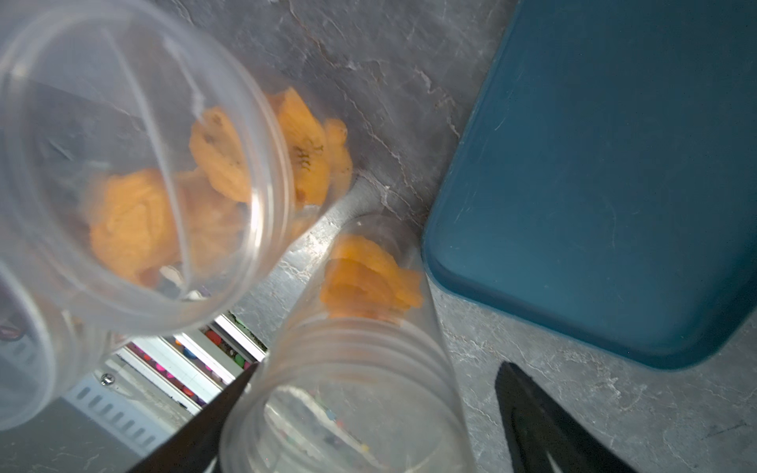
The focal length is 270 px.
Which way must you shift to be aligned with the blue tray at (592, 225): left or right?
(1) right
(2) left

(1) right

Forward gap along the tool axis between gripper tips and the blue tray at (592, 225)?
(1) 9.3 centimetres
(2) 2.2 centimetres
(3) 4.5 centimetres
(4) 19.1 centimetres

(1) 9.3 centimetres

